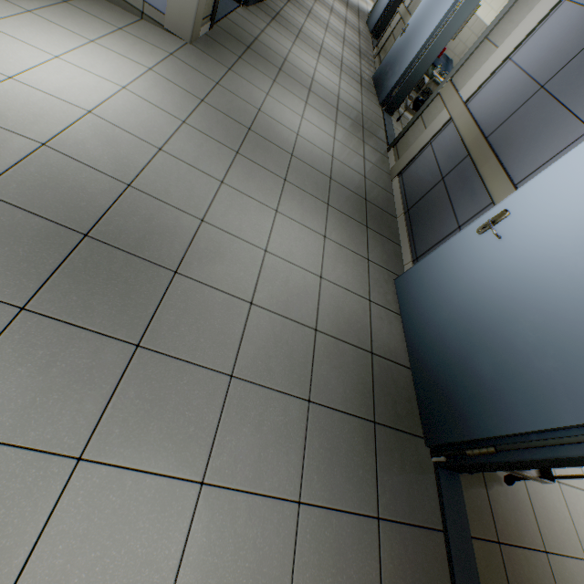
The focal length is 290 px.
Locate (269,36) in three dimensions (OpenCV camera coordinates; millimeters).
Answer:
(-364, -4167, 4754)

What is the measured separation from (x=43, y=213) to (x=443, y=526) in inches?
115

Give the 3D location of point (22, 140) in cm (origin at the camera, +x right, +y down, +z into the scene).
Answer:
(-160, -90, 173)

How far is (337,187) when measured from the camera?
3268 millimetres

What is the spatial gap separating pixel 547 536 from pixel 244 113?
4483 mm

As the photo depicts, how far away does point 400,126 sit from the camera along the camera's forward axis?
5.75 meters

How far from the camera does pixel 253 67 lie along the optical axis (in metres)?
3.81

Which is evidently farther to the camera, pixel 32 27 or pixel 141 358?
pixel 32 27

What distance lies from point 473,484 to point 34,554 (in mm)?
2424

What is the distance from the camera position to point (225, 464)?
1382mm

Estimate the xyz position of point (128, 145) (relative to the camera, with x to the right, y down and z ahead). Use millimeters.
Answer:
(-1177, -1052, 2098)

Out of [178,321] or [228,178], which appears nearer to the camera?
[178,321]

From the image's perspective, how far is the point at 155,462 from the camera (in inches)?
49.5

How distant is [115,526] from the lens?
1103 millimetres

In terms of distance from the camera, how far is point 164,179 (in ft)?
6.89

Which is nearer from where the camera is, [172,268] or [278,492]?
[278,492]

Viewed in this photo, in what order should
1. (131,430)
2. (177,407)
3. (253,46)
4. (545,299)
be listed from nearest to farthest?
(131,430), (177,407), (545,299), (253,46)

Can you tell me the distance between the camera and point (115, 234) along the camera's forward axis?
1.70m

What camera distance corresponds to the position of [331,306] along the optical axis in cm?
227

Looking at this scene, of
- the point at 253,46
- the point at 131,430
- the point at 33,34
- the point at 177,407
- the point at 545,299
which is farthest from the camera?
the point at 253,46

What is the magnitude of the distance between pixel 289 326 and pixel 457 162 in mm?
2552

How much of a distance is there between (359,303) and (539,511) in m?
2.06

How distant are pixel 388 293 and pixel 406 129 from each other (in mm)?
3051
